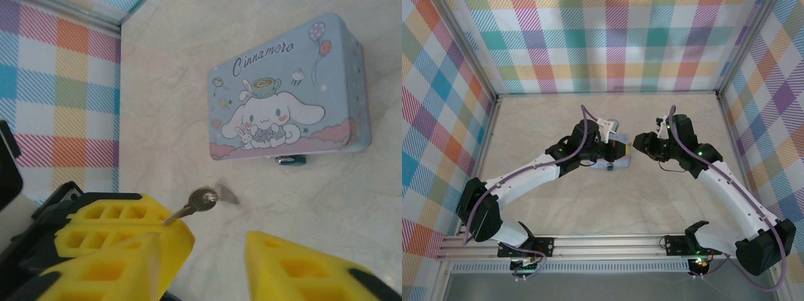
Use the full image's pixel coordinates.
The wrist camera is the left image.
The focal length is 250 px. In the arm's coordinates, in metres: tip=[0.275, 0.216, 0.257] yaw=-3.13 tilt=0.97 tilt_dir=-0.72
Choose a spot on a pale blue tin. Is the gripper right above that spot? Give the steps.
Pale blue tin: at (283, 94)
Going straight down, the gripper lands at: (375, 202)
Gap right in the picture ≈ -0.055 m
Gap up in the picture ≈ 0.114 m
Picture right, in the arm's axes = (cos(yaw), sin(yaw)) = (cos(-3.13), sin(-3.13)) = (-1.000, -0.012)
Picture up, in the arm's axes = (-sin(yaw), cos(yaw)) = (0.012, -1.000)
Move = gap right · picture right + gap up · picture up = -0.055 · (-1.000, -0.012) + 0.114 · (0.012, -1.000) = (0.056, -0.113) m
New position = tip + move = (0.275, 0.216) + (0.056, -0.113) = (0.331, 0.103) m
Distance to move = √(0.056² + (-0.113)²) = 0.126 m
Lined up (within 0.02 m)? 0.126 ≥ 0.02, so no
